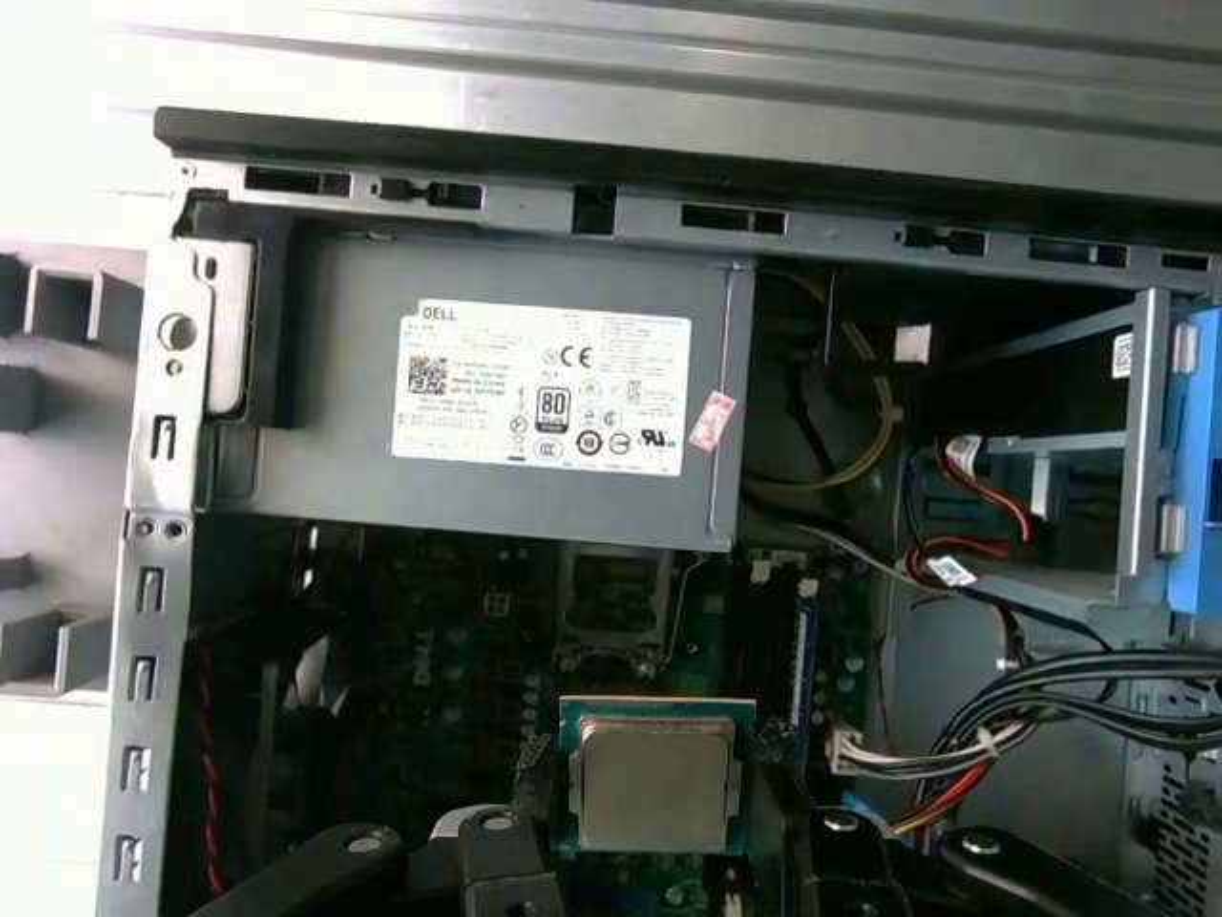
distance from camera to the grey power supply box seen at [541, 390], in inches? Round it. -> 8in
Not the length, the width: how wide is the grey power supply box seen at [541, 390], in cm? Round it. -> 8cm
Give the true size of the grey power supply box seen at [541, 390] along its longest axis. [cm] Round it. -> 12cm
